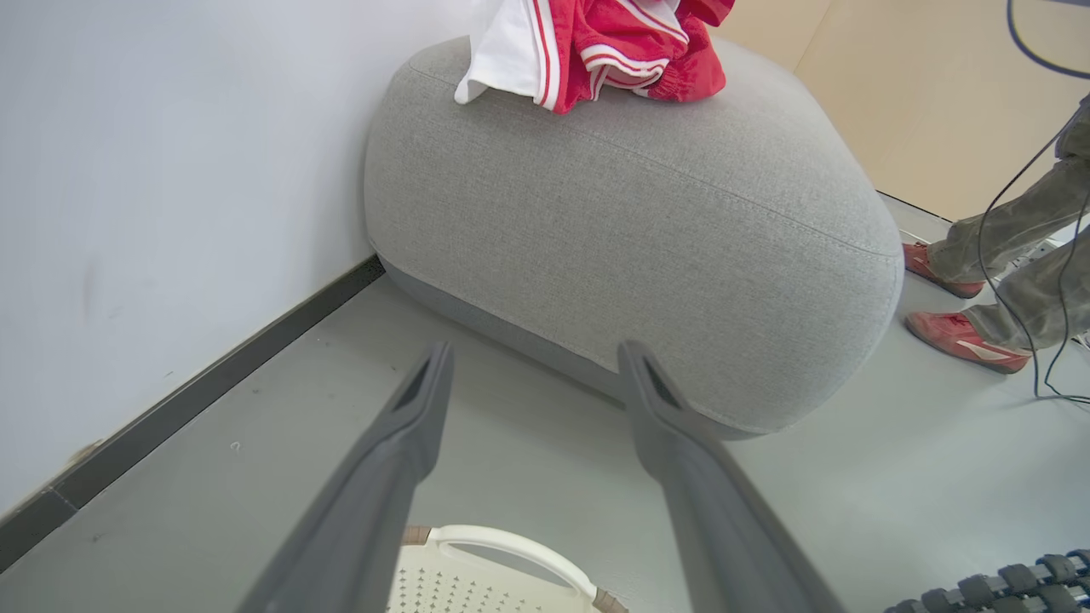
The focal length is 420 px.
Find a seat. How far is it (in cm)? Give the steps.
Location: (646, 247)
Endpoints: (390, 85), (889, 323)
Span in the image = √((889 - 390)² + (323 - 85)²) = 553 px
Real span ≈ 51.6 cm
Depth = focal length × real span / span in the image = 420 × 51.6 / 553 = 39.2 cm
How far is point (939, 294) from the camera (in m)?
1.110
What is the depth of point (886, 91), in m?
1.518
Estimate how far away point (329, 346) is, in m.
0.497
